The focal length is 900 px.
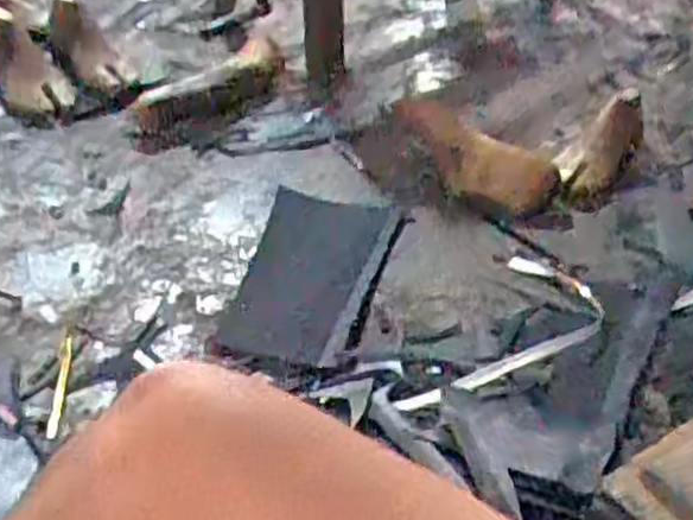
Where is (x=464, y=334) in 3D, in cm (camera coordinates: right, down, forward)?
(11.4, 7.2, 87.3)

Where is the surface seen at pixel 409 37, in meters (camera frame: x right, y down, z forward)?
(0.114, -0.399, 1.622)

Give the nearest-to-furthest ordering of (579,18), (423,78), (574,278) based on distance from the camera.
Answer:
(574,278)
(423,78)
(579,18)

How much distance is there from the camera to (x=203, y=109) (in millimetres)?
1098

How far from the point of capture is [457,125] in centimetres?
112.8

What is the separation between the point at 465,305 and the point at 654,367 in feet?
0.60

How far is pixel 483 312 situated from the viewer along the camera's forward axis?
0.90 metres

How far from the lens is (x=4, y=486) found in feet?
2.26

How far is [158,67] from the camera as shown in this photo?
49.72 inches

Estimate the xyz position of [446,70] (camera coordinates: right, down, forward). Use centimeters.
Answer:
(16.2, -30.6, 146.2)

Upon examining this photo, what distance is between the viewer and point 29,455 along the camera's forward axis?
0.70 metres

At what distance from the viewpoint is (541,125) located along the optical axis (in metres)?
1.18

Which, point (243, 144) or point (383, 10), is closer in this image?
point (243, 144)

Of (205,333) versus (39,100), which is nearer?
(205,333)

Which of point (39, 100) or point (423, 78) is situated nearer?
point (39, 100)

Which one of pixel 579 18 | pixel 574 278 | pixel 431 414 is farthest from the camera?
pixel 579 18

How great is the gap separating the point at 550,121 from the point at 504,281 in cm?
34.3

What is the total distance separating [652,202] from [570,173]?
0.391 ft

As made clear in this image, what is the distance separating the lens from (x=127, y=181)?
1.01 m

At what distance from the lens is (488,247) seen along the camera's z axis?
3.119ft

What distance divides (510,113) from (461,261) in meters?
0.33

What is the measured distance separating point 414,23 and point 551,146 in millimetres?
503

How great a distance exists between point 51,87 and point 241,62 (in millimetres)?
253
